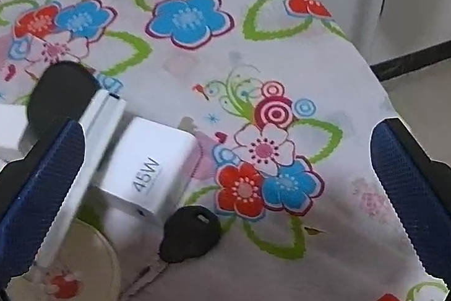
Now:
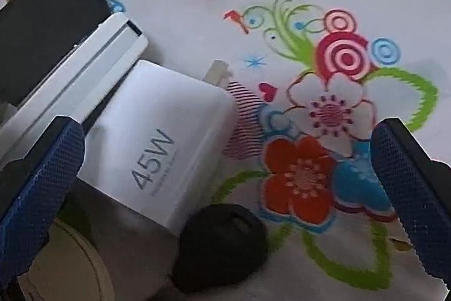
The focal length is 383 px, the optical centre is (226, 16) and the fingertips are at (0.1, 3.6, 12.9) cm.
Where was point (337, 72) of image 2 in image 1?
[269, 123]
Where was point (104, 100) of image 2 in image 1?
[111, 142]
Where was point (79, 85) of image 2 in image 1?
[93, 134]
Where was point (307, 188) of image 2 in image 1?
[247, 196]
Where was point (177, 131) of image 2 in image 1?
[161, 158]
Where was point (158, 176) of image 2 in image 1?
[149, 184]
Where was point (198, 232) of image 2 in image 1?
[175, 224]
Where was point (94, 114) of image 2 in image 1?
[106, 151]
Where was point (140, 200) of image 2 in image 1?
[138, 199]
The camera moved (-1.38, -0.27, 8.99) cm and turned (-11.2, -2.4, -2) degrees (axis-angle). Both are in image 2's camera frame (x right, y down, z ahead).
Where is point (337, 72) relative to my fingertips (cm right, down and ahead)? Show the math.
In image 1: (269, 123)
Lens distortion: small
Corrected for the turn = (269, 123) rotated by (11.2, 2.4, 2) degrees = (281, 48)
Shift in x = 281 − 337 = -56 px
Pixels from centre = 281 − 226 = 55 px
Depth = (focal length × move right − pixels from centre × move ahead) ÷ shift = (383 × (-1.38) − 55 × 8.99) ÷ (-56) = (-528.54 − 494.45) ÷ (-56) = -1022.99 ÷ (-56) = 18.3 cm
Right of the camera ≈ 5.5 cm
Down from the camera ≈ 2.8 cm
Offset = (right, down, depth) − fingertips = (5.5, 2.8, 18.3) − (0.1, 3.6, 12.9) = (5.4, -0.8, 5.4) cm
Between the fingers? no
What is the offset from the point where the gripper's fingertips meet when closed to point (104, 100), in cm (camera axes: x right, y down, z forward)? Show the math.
In image 1: (111, 142)
Lens distortion: too large to triangulate
Depth by eye ≈ 14.1 cm
Right of the camera ≈ -4.7 cm
Down from the camera ≈ 3.3 cm
Offset = (right, down, depth) − fingertips = (-4.7, 3.3, 14.1) − (0.1, 3.6, 12.9) = (-4.8, -0.3, 1.2) cm
Between the fingers? maybe
